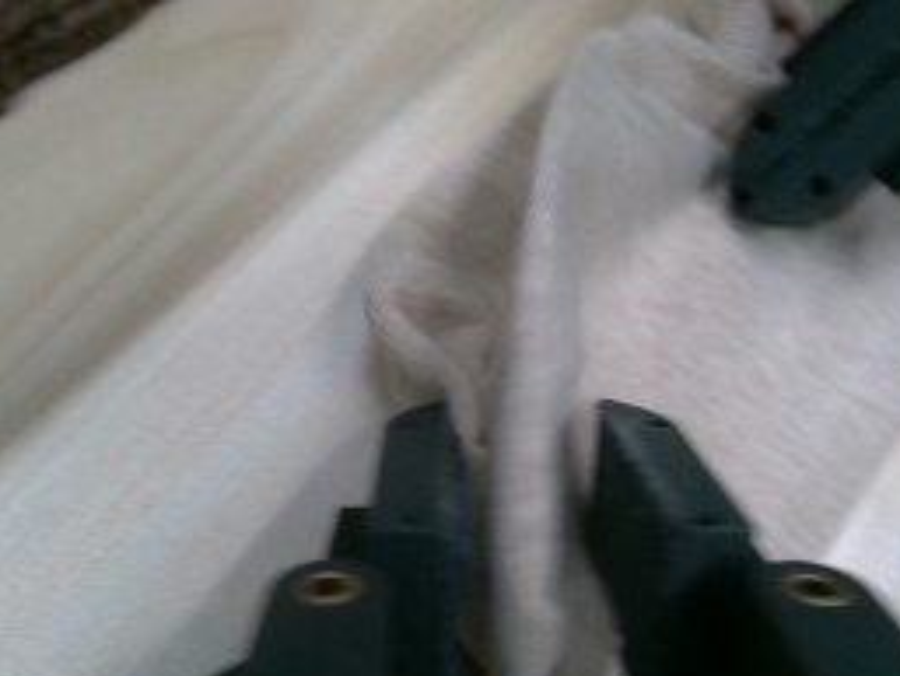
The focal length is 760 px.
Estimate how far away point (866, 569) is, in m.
0.122
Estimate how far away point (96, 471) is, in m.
0.111
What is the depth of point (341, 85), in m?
0.145
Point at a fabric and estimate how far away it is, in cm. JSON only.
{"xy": [576, 288], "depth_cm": 10.8}
